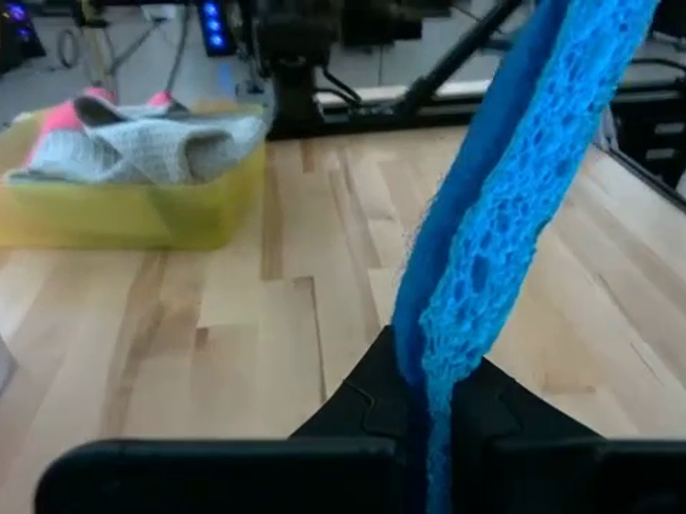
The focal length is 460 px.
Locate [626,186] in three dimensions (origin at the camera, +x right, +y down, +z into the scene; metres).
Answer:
(0.302, -0.075, 0.472)

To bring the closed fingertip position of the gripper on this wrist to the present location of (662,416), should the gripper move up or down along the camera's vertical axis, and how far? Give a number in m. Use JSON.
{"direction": "down", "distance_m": 0.074}

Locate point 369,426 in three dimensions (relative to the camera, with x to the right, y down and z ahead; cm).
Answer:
(0.4, 2.2, 6.1)

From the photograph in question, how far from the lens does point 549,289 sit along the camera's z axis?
35.3 centimetres

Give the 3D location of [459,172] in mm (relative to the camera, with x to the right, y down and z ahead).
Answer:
(19, -14, 74)

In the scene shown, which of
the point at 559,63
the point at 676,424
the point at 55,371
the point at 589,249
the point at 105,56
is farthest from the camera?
the point at 105,56

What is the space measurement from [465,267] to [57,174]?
41.2cm

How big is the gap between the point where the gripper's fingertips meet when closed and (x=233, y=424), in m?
0.20

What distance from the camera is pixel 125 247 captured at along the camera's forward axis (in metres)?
0.42

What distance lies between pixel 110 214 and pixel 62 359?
0.13 meters

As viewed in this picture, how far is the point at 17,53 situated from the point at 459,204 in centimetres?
524.0

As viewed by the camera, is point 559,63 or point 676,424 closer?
point 559,63

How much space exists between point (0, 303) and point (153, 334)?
137 mm

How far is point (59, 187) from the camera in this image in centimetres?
38.6

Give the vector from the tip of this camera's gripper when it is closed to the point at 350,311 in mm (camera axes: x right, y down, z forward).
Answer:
(-10, 21, 236)

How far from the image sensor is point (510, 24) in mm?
550

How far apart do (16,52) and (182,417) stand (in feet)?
16.54

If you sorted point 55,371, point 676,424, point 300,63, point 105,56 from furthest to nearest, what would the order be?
point 105,56, point 300,63, point 55,371, point 676,424

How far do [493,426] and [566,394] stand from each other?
0.829 feet

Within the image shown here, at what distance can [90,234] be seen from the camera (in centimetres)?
41.5

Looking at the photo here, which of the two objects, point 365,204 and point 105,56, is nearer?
point 365,204

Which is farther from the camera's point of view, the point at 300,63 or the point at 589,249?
the point at 300,63

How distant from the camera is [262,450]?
3.5cm

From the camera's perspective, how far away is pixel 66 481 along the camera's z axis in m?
0.04

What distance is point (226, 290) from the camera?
37.2 centimetres

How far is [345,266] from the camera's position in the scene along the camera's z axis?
38.8 centimetres

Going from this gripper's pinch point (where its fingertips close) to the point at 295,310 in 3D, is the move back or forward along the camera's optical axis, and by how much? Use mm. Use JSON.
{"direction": "forward", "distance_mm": 241}
